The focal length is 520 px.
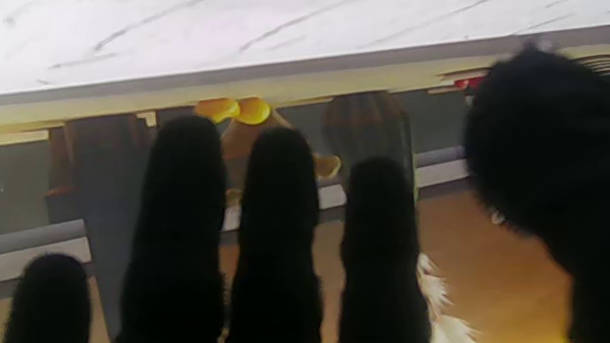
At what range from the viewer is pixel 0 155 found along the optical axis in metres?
0.508

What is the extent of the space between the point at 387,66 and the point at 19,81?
1.601 feet

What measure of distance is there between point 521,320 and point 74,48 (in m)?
0.715

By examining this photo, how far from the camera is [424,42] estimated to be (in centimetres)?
38.0

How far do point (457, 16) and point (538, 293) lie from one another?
58.0 cm

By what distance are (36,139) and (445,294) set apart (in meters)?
0.541

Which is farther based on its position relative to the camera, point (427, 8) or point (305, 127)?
point (305, 127)

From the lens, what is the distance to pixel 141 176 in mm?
563

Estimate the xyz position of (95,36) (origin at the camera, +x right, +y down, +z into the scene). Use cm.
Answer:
(-10.6, -6.8, 26.0)

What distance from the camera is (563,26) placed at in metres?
0.412

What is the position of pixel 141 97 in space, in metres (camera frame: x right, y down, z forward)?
(-0.182, -0.081, 0.570)

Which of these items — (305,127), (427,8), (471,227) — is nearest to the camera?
(427,8)

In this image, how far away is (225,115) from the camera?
61.1cm

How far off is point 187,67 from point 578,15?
0.282 metres

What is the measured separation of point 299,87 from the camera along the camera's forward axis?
0.642m

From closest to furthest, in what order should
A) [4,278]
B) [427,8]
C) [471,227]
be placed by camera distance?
1. [427,8]
2. [4,278]
3. [471,227]

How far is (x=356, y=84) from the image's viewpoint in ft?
2.221

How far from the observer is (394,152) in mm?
672

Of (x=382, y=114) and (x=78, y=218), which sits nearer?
(x=78, y=218)

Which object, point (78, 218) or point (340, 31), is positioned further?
point (78, 218)

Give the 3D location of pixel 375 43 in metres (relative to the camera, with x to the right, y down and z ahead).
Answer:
(0.047, -0.086, 0.359)

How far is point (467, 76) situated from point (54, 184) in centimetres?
56.8

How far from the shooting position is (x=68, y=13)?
0.230 m
